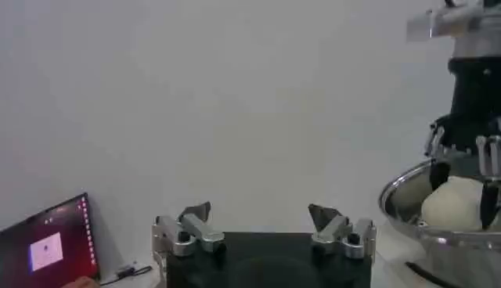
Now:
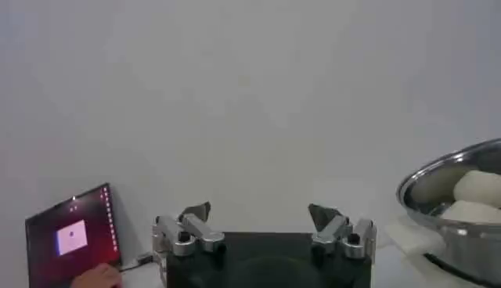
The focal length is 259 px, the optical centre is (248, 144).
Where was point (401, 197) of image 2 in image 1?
[382, 204]
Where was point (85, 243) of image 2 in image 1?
[61, 257]
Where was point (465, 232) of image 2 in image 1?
[444, 240]
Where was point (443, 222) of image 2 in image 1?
[423, 230]
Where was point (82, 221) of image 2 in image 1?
[58, 234]
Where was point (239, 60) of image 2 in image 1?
[221, 67]
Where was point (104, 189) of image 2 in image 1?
[82, 199]
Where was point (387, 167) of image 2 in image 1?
[370, 173]
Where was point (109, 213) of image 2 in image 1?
[87, 224]
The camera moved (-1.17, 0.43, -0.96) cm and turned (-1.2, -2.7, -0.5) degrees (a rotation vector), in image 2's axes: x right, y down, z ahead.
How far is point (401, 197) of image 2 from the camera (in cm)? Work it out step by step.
Match in image 1: (382, 204)
Lens distortion: small
With the camera's turn undone = (382, 204) rotated by (1.2, 2.7, 0.5) degrees = (397, 201)
Shift in x = 397 - 401 = -4 px, too small to triangulate
Depth by eye ≈ 38.5 cm
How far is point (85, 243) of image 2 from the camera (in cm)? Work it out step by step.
Match in image 1: (61, 257)
Lens distortion: small
With the camera's turn undone = (61, 257) rotated by (1.2, 2.7, 0.5) degrees = (80, 246)
Shift in x = 80 - 85 = -5 px, too small to triangulate
Depth by eye ≈ 77.6 cm
